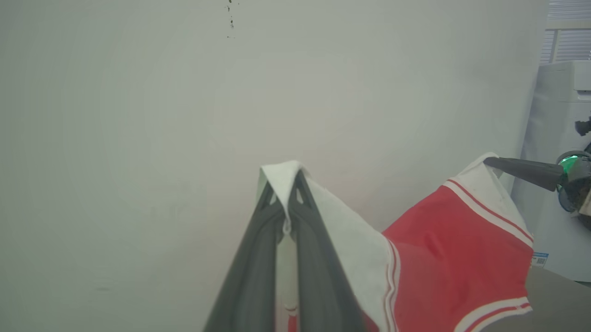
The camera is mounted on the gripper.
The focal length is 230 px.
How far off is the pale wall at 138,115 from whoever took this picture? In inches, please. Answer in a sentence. The distance between the lens and the pale wall at 138,115 is 11.1 inches.
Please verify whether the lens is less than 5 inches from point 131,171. No
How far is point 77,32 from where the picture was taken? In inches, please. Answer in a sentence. The distance between the camera and point 77,32 comes out to 9.5 inches.
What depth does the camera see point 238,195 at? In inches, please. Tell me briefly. The distance from the camera to point 238,195 is 13.9 inches.
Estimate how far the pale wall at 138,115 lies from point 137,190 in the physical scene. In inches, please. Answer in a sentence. The distance separating point 137,190 and the pale wall at 138,115 is roughly 3.9 inches.
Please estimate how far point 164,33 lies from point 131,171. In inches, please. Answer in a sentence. The direct distance between point 164,33 and point 131,171 works out to 7.2 inches.
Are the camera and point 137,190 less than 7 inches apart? No
